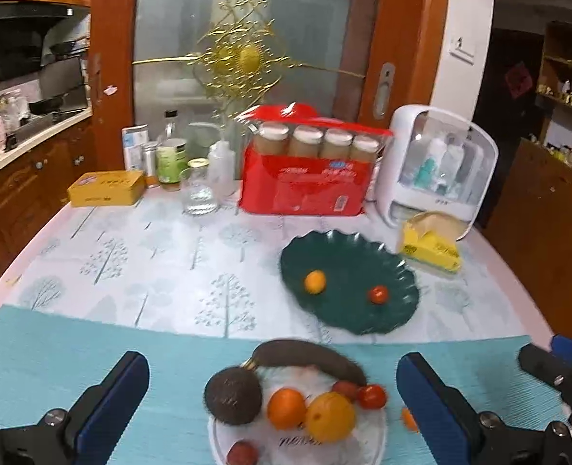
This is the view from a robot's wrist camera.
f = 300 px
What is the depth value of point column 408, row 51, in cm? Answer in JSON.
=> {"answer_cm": 62}
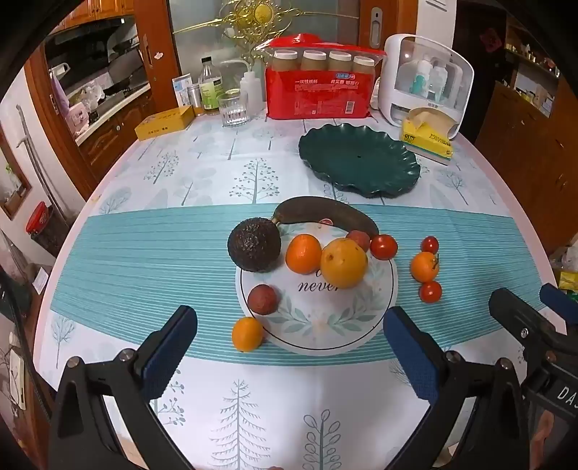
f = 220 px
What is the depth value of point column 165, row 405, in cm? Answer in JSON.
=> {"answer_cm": 17}
